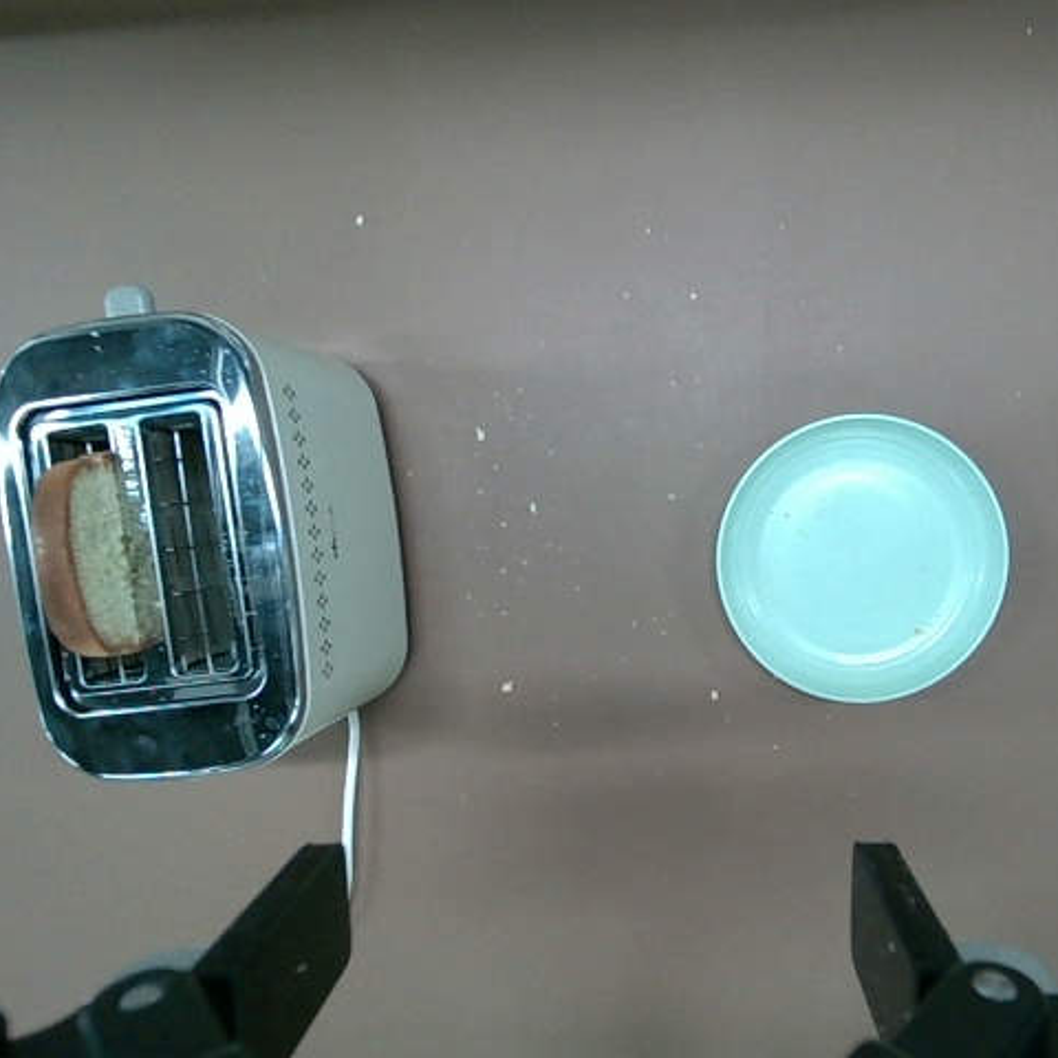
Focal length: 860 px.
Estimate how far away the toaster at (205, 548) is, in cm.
45.4
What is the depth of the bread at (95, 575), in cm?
43.0
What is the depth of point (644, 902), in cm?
63.0
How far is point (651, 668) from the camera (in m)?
0.619
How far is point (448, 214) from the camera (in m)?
0.608
